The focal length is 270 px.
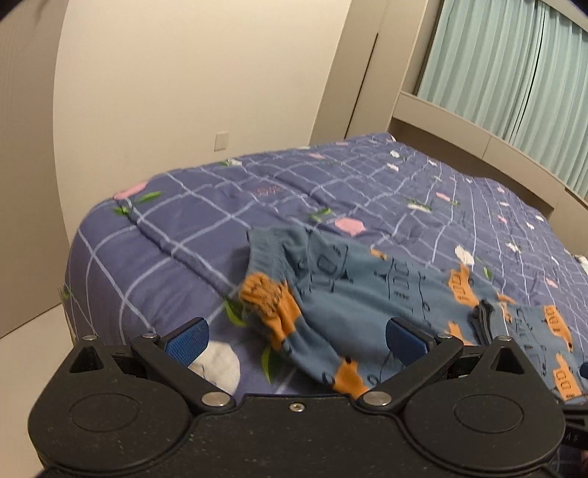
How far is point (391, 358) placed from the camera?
0.171m

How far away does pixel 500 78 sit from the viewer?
1416mm

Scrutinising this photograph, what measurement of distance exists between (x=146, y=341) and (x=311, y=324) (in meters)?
0.106

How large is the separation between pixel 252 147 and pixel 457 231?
4.414ft

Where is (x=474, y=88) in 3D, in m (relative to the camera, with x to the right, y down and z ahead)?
(1.429, -1.346, 1.586)

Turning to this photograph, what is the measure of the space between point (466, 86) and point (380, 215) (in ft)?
7.143

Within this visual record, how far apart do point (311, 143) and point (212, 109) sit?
1.042 meters

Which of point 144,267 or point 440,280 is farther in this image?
point 440,280

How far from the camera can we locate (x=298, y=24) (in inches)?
47.45

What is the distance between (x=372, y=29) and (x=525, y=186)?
1524mm

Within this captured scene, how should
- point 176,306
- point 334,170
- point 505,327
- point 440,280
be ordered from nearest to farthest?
point 176,306
point 505,327
point 440,280
point 334,170

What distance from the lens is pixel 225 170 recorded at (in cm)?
40.4

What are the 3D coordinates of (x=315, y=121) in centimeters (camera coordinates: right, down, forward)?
(13.4, -102.2, 195.6)

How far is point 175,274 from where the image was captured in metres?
0.202

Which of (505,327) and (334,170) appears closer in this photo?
(505,327)

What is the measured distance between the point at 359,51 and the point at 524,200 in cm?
159.7

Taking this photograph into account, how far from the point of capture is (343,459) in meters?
0.042

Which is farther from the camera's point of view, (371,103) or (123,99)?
(371,103)

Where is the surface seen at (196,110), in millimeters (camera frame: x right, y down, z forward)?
(-462, -652, 1071)

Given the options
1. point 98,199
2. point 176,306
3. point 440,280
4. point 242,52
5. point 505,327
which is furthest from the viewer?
point 242,52

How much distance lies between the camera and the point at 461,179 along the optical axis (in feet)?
3.426

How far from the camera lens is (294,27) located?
3.924 feet

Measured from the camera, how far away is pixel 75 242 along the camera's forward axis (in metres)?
0.217
